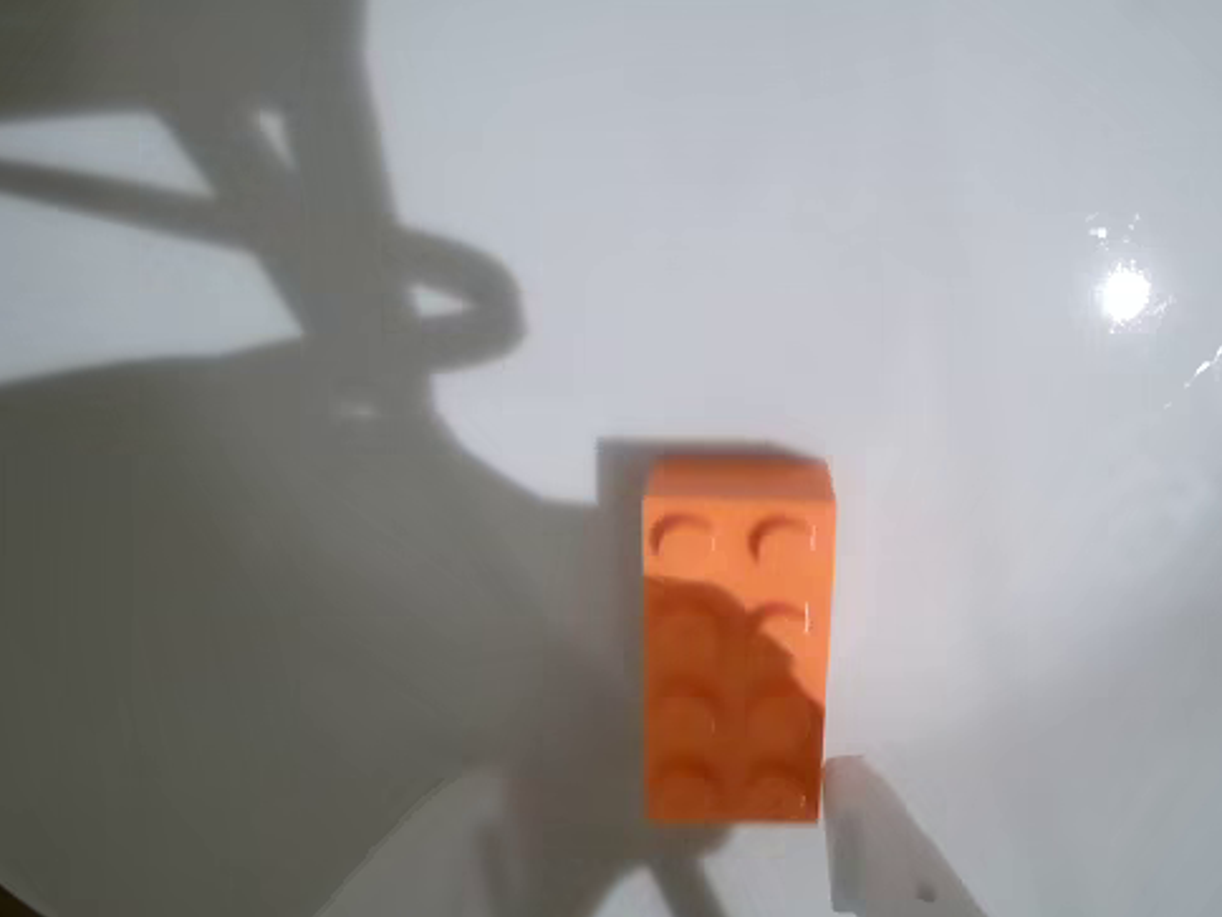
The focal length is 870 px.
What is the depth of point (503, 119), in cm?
8.2
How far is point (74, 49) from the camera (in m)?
0.078
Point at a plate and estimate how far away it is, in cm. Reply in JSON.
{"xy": [1038, 112], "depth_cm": 8.2}
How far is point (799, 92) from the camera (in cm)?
8.2
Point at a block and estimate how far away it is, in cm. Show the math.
Location: (738, 637)
Opposite edges: (738, 455), (738, 822)
Size in the image = 822 - 455 = 367 px
Real size ≈ 3.8 cm
Distance from the camera = focal length * real size / size in the image = 870 * 3.8 / 367 = 9.0 cm
